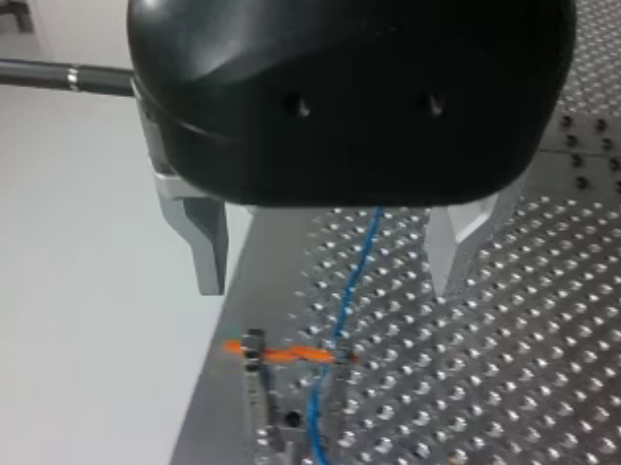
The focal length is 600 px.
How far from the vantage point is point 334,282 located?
16.31 inches

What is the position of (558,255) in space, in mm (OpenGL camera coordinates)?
(178, -17, -440)

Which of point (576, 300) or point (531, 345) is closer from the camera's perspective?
point (531, 345)

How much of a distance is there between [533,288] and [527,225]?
0.064 m

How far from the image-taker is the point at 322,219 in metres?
0.461

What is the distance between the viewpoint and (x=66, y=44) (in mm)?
1859

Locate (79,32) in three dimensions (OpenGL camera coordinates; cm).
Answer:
(-70.4, 61.1, -182.9)

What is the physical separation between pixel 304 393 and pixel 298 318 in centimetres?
5.6

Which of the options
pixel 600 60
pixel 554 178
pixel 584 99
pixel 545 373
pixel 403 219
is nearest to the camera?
pixel 545 373

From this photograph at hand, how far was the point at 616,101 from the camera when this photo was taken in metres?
0.592

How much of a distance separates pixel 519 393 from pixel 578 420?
34mm

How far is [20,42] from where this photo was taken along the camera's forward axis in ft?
6.679

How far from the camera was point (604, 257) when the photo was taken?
0.439 m

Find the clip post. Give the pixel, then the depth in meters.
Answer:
[259,395], 0.189 meters

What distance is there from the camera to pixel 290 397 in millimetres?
348

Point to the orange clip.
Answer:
[280,353]

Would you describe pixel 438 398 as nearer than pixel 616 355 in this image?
Yes

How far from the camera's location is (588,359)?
0.378m

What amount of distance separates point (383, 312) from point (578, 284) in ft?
0.456
